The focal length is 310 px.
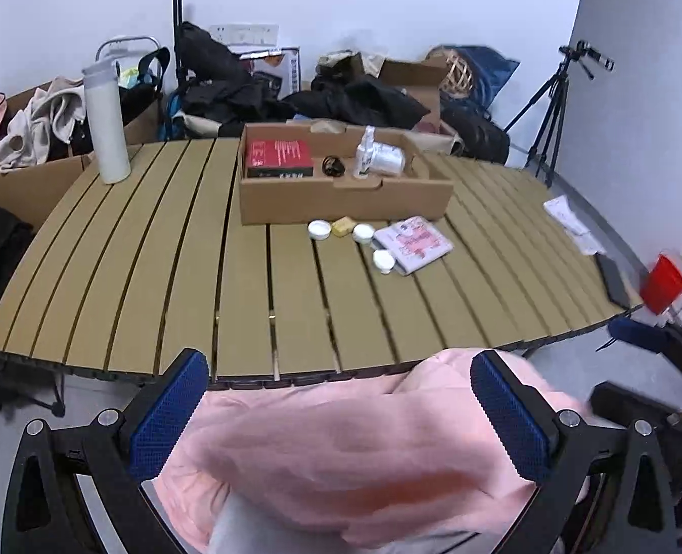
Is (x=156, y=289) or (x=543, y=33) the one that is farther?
(x=543, y=33)

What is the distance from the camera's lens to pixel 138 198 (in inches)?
16.22

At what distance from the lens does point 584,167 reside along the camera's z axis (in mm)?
1836

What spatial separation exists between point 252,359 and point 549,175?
1.27m

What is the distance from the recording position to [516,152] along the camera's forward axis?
3.867ft

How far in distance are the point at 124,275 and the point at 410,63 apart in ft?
2.60

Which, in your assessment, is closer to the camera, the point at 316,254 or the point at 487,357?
the point at 487,357

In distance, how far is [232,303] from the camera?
0.32m

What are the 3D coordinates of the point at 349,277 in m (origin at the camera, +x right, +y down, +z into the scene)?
(0.010, 0.000, 0.370)

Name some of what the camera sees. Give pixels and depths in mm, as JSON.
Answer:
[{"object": "white flask", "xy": [105, 125], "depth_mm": 356}, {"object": "brown cardboard box", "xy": [340, 197], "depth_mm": 406}, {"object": "red box", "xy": [279, 158], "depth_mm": 469}, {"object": "slatted table", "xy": [188, 263], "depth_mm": 342}]

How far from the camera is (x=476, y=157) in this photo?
75.0 cm

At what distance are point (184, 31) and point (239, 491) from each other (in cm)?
102.7

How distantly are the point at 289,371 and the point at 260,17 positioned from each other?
1.12 m

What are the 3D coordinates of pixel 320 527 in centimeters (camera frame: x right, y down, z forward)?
(-1.4, 18.4, 17.3)

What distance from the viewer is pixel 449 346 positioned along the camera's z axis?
0.32m

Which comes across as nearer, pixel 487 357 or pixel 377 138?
pixel 487 357

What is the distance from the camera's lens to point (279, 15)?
2.564 feet

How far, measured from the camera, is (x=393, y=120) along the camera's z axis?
0.67 meters
